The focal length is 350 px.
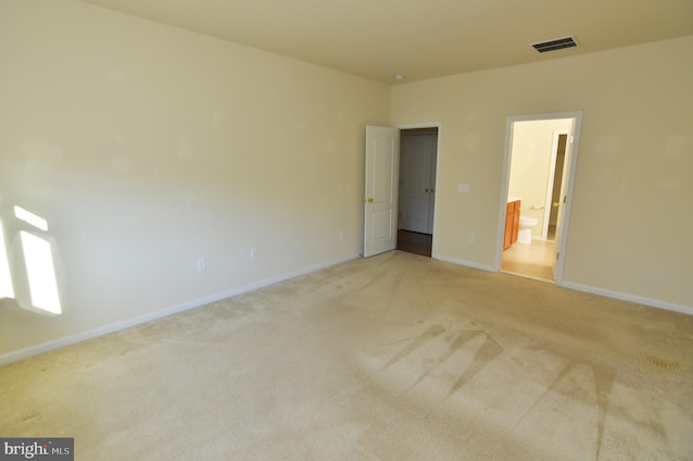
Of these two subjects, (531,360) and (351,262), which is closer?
(531,360)

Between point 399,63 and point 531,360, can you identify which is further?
point 399,63

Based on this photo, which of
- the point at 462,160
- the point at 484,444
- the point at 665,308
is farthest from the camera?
the point at 462,160

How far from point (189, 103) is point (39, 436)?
2.81m

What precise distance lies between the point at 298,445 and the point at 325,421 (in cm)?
23

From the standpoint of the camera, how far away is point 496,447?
192cm

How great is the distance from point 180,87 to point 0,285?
2.16 meters

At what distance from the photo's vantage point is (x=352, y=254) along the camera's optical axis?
5.56m

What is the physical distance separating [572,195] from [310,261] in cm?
344

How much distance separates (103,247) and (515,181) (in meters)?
6.74

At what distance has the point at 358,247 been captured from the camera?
18.6 ft

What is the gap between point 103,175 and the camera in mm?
2956

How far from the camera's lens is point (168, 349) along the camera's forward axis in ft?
9.43

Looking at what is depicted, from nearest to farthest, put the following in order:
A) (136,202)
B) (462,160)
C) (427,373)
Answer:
(427,373) → (136,202) → (462,160)

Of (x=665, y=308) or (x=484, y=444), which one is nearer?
(x=484, y=444)

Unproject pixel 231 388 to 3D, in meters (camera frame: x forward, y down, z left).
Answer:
(2.39, 1.09, 0.79)

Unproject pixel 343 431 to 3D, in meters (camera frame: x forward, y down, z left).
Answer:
(2.02, 1.17, 0.02)

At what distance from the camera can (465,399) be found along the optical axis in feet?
7.54

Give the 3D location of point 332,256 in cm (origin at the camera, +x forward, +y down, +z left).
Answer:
(523, 38, 21)

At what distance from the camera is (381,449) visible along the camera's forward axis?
1893 mm

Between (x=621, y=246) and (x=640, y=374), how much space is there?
6.14 feet

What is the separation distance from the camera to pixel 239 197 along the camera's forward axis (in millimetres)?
3933

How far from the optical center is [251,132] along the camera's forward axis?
393 centimetres
